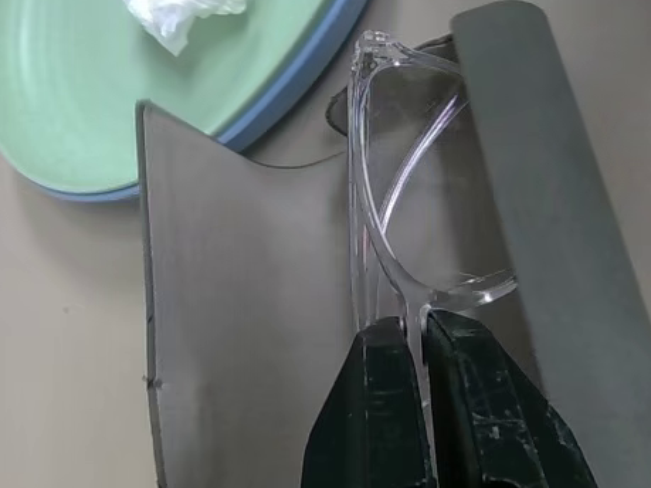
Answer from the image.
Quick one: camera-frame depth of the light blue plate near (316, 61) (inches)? 6.4 in
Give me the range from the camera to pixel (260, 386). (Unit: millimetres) 134 mm
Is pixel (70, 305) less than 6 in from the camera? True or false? false
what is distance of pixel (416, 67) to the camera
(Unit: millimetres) 137 mm
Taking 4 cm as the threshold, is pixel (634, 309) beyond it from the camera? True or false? true
